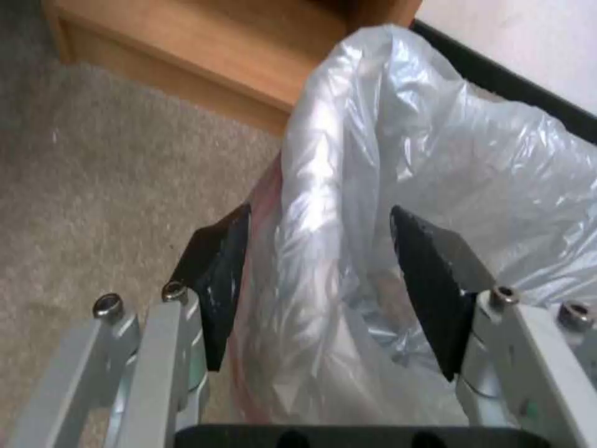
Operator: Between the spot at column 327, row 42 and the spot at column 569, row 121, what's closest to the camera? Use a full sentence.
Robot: When the spot at column 327, row 42 and the spot at column 569, row 121 are compared by distance to the camera, the closer is the spot at column 327, row 42.
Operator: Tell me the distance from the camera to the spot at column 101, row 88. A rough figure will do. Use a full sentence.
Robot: The spot at column 101, row 88 appears at a camera distance of 41 cm.
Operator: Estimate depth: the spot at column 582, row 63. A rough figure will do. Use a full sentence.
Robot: In camera coordinates, the spot at column 582, row 63 has a depth of 64 cm.
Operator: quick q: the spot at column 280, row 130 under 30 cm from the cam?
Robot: No.
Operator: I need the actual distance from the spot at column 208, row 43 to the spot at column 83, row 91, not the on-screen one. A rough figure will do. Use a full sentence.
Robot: The straight-line distance between the spot at column 208, row 43 and the spot at column 83, row 91 is 17 cm.
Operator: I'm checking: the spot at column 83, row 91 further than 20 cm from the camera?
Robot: Yes.
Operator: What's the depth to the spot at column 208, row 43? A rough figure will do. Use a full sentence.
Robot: Relative to the camera, the spot at column 208, row 43 sits at a depth of 40 cm.
